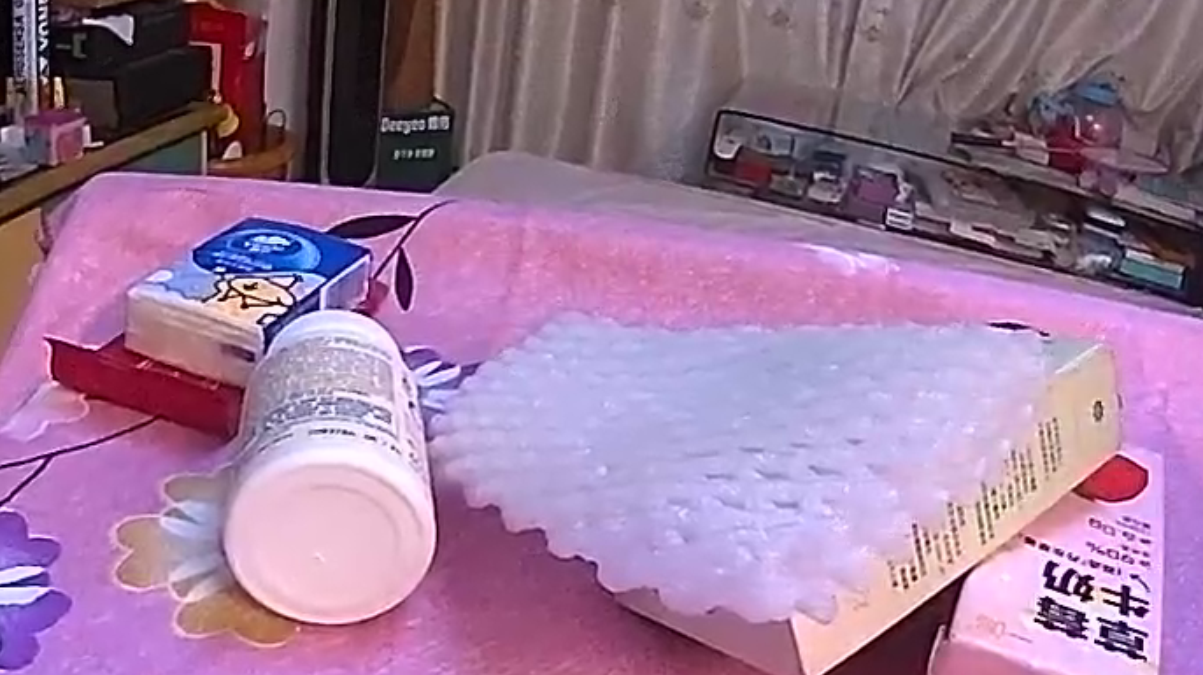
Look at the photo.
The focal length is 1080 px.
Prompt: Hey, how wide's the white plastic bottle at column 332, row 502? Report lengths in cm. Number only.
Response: 4.1

